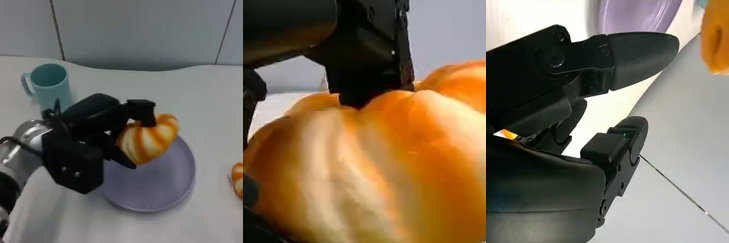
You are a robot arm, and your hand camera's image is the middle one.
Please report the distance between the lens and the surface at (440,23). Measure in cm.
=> 57.2 cm
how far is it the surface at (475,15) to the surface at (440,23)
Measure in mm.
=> 52 mm
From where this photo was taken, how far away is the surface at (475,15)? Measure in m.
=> 0.586 m
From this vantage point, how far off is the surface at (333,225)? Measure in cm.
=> 9.9 cm
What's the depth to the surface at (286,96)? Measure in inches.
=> 20.2 in
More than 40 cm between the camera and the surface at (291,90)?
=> yes
